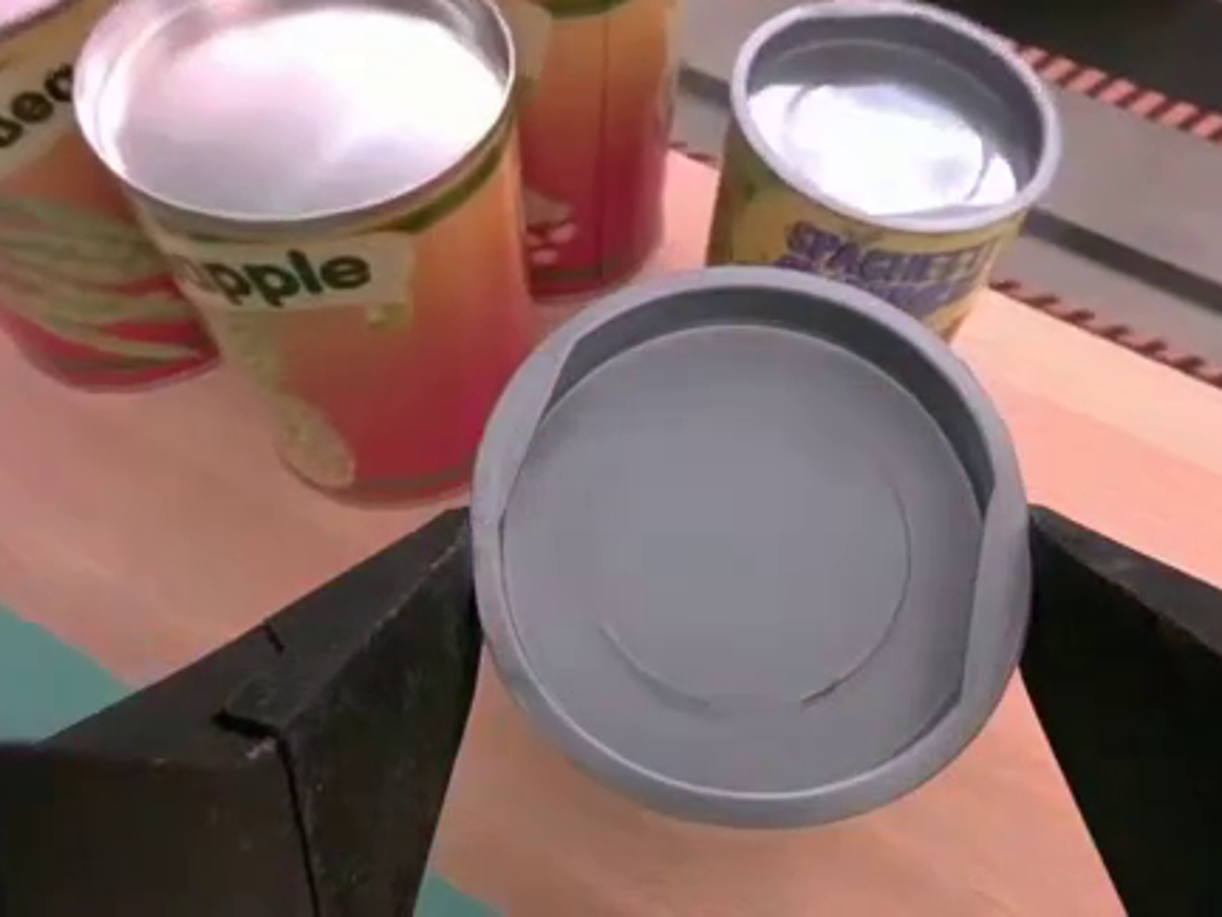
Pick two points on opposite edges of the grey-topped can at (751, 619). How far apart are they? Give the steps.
Physical size ≈ 6.5 cm
Edge pixels: (751, 267), (751, 825)
Size in pixels = 825 - 267 = 558 px
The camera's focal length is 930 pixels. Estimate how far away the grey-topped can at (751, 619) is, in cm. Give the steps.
Depth = focal length · physical size / size in pixels = 930 · 6.5 / 558 = 10.8 cm
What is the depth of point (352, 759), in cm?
6.9
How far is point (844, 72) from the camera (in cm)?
19.0
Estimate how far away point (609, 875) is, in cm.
18.5
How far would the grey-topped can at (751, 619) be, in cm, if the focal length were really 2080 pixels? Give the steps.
Depth = focal length · physical size / size in pixels = 2080 · 6.5 / 558 = 24.2 cm
